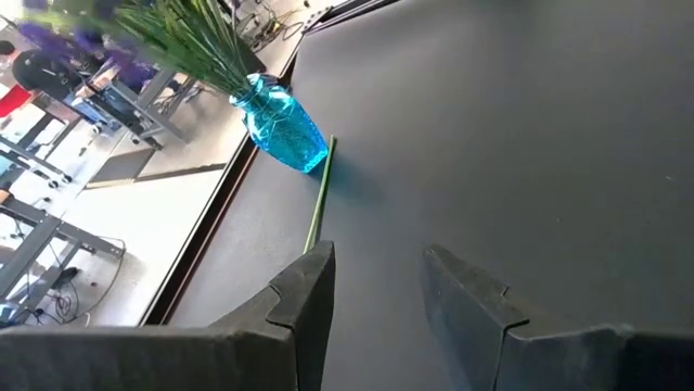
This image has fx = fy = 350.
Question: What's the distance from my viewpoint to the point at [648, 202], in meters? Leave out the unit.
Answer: 0.228

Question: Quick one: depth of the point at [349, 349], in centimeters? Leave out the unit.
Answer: 28.4

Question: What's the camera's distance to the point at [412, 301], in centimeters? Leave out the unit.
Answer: 27.8

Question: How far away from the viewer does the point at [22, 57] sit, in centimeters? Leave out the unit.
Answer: 331.8

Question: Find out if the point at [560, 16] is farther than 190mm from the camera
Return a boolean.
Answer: true

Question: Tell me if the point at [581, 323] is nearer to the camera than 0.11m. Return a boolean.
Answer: false

